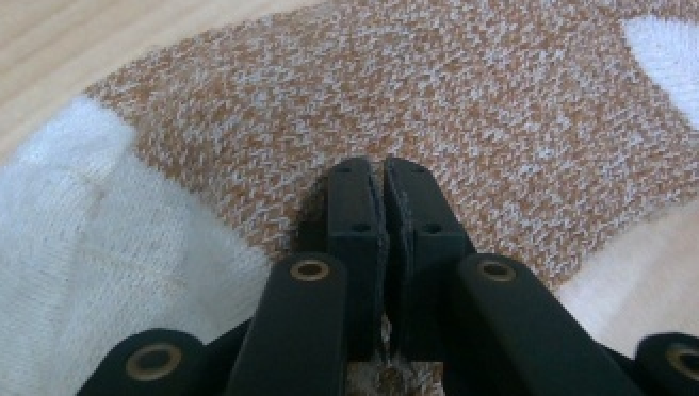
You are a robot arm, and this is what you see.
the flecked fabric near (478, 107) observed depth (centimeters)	11.8
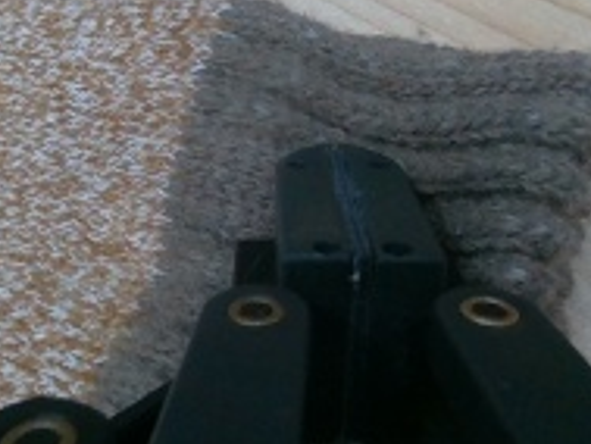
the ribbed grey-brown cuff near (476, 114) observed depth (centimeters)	9.6
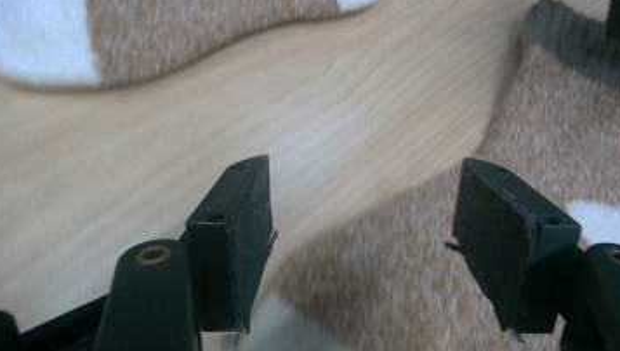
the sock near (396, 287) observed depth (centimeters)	14.8
